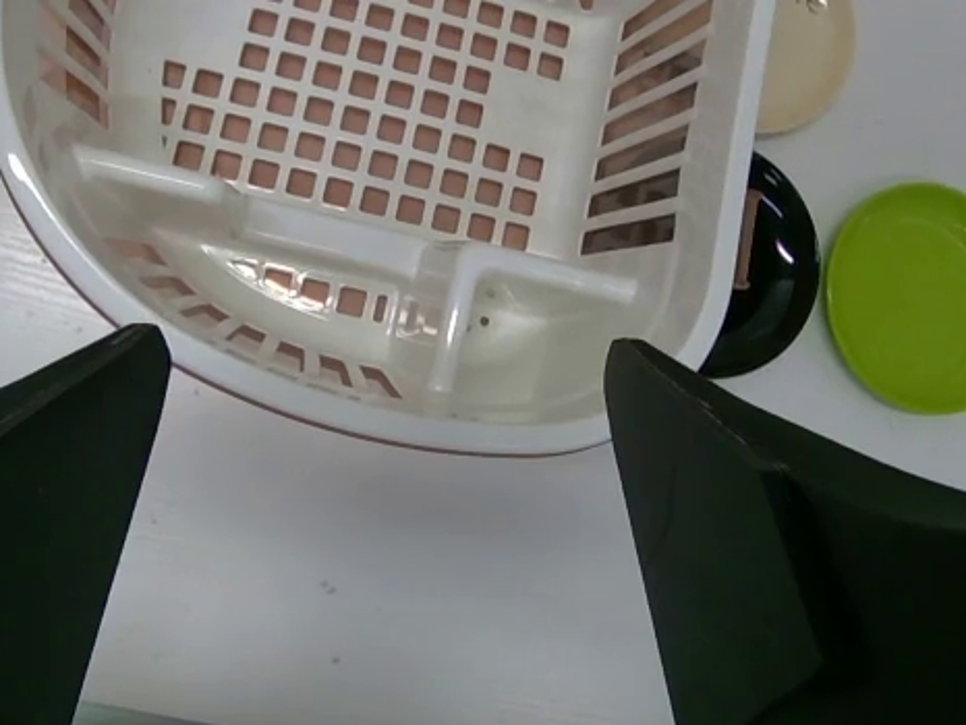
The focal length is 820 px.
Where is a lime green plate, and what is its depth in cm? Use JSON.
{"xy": [927, 291], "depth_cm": 53.6}
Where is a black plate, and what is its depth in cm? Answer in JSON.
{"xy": [768, 311], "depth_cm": 50.7}
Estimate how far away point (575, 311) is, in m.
0.424
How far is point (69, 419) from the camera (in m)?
0.111
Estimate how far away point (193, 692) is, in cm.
44.3
